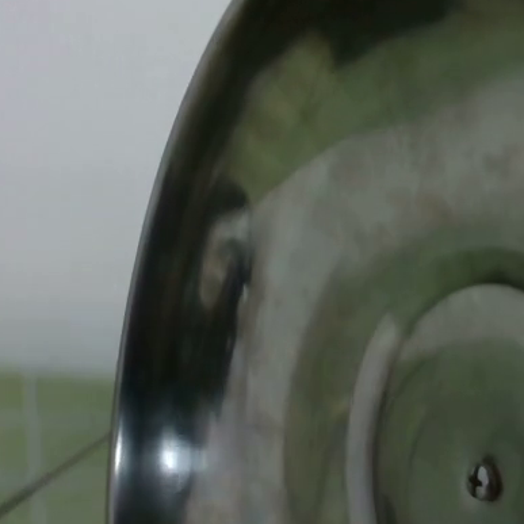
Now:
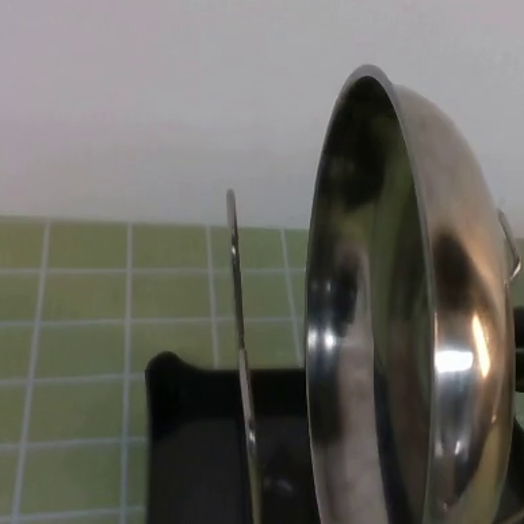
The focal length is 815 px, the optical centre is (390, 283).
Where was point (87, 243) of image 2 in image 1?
out of view
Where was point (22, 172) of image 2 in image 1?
out of view
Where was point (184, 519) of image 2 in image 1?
out of view
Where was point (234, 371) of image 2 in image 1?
out of view
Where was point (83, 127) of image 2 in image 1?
out of view
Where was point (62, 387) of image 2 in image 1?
out of view
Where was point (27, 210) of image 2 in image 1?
out of view
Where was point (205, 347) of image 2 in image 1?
out of view
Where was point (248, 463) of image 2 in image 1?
out of view
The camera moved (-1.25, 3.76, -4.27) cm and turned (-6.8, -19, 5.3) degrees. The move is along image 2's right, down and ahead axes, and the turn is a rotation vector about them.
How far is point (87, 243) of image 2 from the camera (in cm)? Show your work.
In image 1: out of view, so can't triangulate
Depth ≈ 54.6 cm
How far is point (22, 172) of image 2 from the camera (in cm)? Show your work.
In image 1: out of view, so can't triangulate
Depth ≈ 52.1 cm
